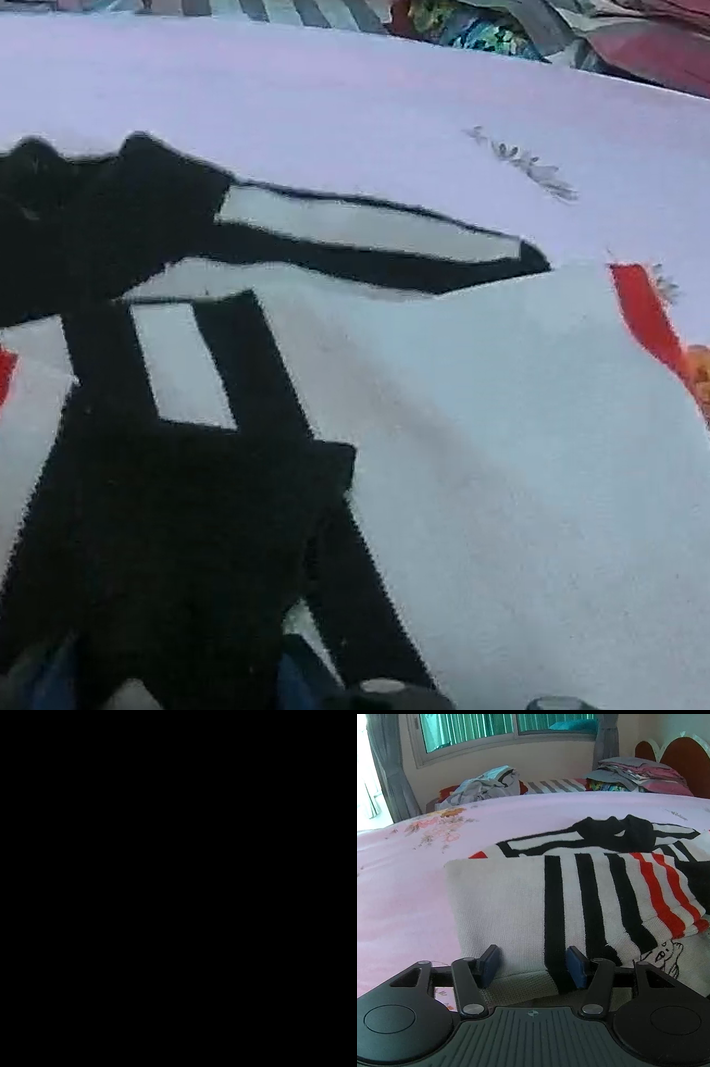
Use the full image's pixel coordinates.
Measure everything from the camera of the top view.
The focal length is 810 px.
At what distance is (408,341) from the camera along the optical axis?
0.234 m

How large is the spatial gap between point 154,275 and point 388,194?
4.35 inches

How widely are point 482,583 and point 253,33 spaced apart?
0.349 metres

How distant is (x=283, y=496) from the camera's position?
18.5 cm

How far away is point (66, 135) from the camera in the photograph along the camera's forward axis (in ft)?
1.016

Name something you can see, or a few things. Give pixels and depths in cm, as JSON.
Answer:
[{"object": "black cuff", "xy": [185, 560], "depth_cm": 16.7}]

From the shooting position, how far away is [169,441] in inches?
7.47

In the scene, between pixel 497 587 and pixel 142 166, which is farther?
pixel 142 166

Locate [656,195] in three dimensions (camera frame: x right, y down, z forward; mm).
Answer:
(154, -82, 385)

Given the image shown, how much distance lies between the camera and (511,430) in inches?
8.55

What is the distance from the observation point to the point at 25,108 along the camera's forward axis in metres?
0.323

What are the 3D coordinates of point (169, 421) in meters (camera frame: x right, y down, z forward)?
(-0.046, 0.016, 0.196)

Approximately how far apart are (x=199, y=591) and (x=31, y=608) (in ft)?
0.118

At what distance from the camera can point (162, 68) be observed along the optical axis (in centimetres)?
37.3

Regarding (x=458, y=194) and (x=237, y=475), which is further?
(x=458, y=194)

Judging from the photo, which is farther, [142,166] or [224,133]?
[224,133]

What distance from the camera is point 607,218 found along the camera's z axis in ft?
1.159

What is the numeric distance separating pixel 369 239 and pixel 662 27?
82.3 cm
